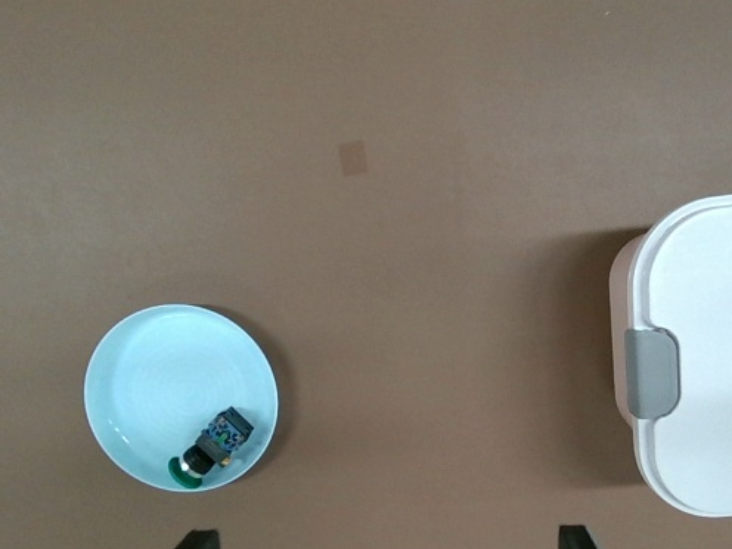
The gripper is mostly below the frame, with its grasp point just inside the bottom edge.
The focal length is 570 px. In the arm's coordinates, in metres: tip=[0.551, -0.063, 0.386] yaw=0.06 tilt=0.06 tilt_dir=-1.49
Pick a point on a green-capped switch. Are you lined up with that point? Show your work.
Green-capped switch: pixel (216, 442)
Going straight down, the gripper lands at: (418, 326)
Error right in the picture ≈ -0.193 m
Error up in the picture ≈ -0.101 m
Picture right, in the arm's axes = (cos(yaw), sin(yaw)) = (cos(0.06), sin(0.06)) = (0.998, 0.060)
Picture up, in the arm's axes = (-sin(yaw), cos(yaw)) = (-0.060, 0.998)
Move = error right · picture right + error up · picture up = -0.193 · (0.998, 0.060) + (-0.101) · (-0.060, 0.998) = (-0.187, -0.112) m
New position = tip + move = (0.551, -0.063) + (-0.187, -0.112) = (0.364, -0.175) m
Distance to move = √((-0.187)² + (-0.112)²) = 0.218 m
Lined up (within 0.02 m)? 0.218 ≥ 0.02, so no
